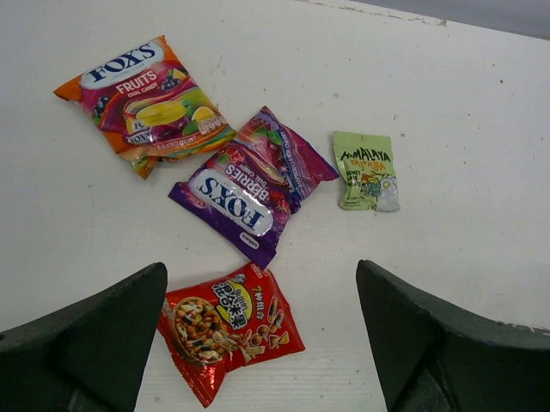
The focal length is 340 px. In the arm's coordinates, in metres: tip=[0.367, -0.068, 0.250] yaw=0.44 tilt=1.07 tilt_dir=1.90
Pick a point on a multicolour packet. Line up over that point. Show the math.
Multicolour packet: at (140, 98)
Spot straight below the gripper: (228, 274)
Gap right in the picture ≈ -0.101 m
Gap up in the picture ≈ 0.180 m
Picture right, in the arm's axes = (cos(yaw), sin(yaw)) = (cos(0.44), sin(0.44)) = (0.905, 0.426)
Picture up, in the arm's axes = (-sin(yaw), cos(yaw)) = (-0.426, 0.905)
Move = gap right × picture right + gap up × picture up = -0.101 × (0.905, 0.426) + 0.180 × (-0.426, 0.905) = (-0.168, 0.120) m
Target = tip + move = (0.367, -0.068) + (-0.168, 0.120) = (0.199, 0.052) m
Distance to move = √((-0.168)² + 0.120²) = 0.206 m
Lined up before moving (within 0.02 m)? 0.206 ≥ 0.02, so no
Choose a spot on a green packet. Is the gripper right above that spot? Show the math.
Green packet: at (363, 154)
Spot straight below the gripper: (228, 274)
Gap right in the picture ≈ 0.170 m
Gap up in the picture ≈ 0.154 m
Picture right, in the arm's axes = (cos(yaw), sin(yaw)) = (cos(0.44), sin(0.44)) = (0.905, 0.426)
Picture up, in the arm's axes = (-sin(yaw), cos(yaw)) = (-0.426, 0.905)
Move = gap right × picture right + gap up × picture up = 0.170 × (0.905, 0.426) + 0.154 × (-0.426, 0.905) = (0.088, 0.212) m
Target = tip + move = (0.367, -0.068) + (0.088, 0.212) = (0.455, 0.144) m
Distance to move = √(0.088² + 0.212²) = 0.230 m
Lined up (within 0.02 m)? 0.230 ≥ 0.02, so no
